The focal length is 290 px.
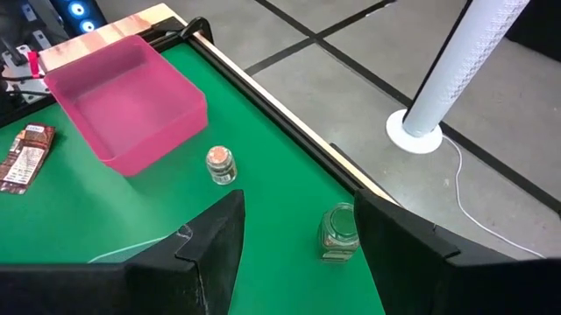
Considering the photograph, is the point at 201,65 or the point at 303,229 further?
the point at 201,65

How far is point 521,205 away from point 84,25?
8.900 ft

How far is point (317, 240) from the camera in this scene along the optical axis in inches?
15.07

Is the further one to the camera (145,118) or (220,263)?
(145,118)

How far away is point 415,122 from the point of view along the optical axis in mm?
1437

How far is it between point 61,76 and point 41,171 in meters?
0.180

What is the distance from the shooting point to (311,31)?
6.936 ft

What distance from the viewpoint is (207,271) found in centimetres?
6.2

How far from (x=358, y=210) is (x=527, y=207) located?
1.700 meters

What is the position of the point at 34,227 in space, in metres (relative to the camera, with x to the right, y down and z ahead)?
(-0.364, 0.105, 0.422)

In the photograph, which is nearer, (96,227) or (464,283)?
(464,283)

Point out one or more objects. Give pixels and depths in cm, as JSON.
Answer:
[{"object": "dark green jar", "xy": [337, 232], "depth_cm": 30.8}, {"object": "tan-topped jar", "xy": [220, 164], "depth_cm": 41.4}]

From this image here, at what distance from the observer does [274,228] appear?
419 millimetres

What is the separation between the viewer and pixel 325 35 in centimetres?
208.4

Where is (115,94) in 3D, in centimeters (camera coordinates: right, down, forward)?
(-32.5, -12.4, 56.6)

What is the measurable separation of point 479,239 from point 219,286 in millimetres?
1533

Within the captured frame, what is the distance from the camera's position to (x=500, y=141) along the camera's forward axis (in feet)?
5.068

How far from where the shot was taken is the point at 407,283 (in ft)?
0.242
